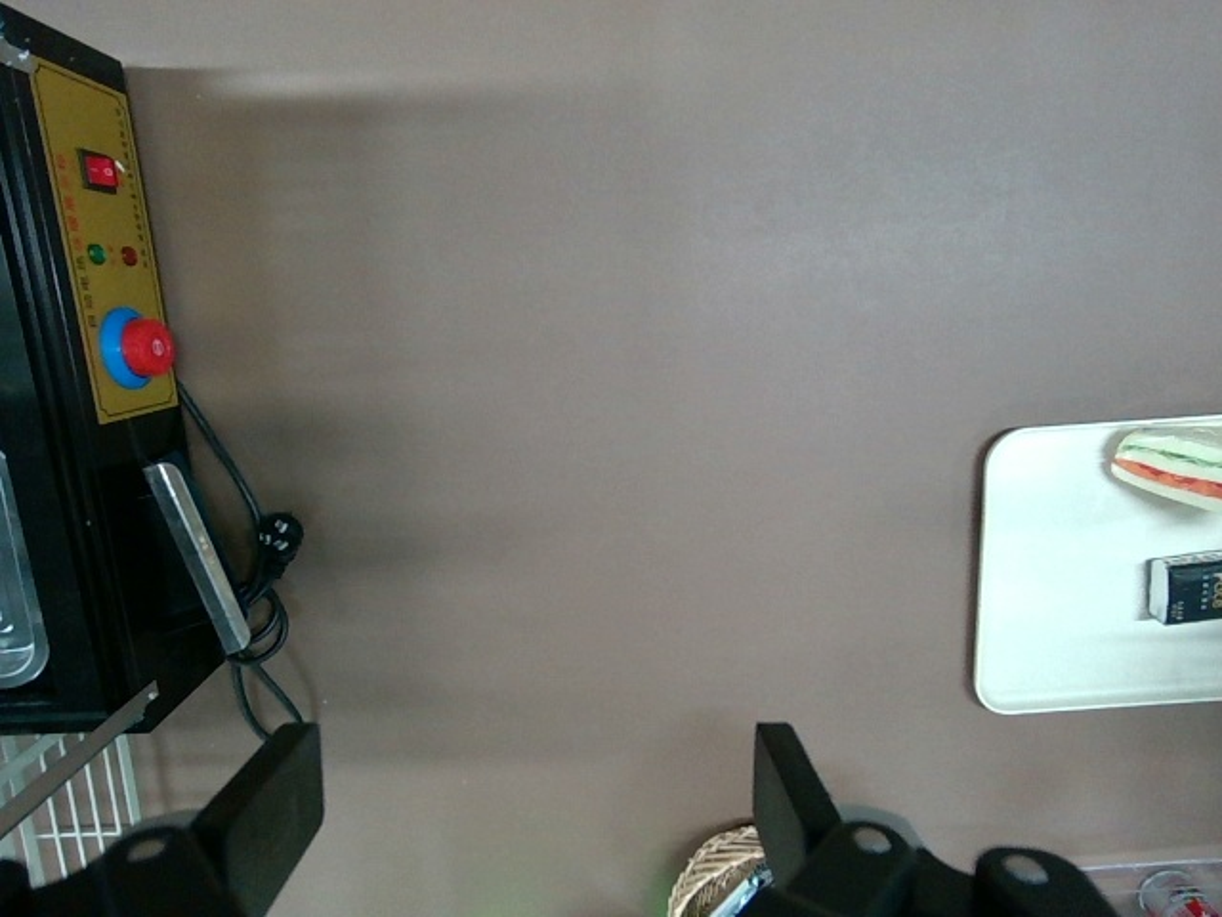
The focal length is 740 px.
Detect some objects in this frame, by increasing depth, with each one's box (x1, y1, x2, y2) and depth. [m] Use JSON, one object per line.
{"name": "sandwich", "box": [1111, 426, 1222, 512], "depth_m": 0.553}
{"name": "white tray", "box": [976, 415, 1222, 714], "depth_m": 0.630}
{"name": "wicker basket", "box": [668, 825, 769, 917], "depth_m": 0.641}
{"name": "white wire rack", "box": [0, 736, 141, 886], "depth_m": 0.648}

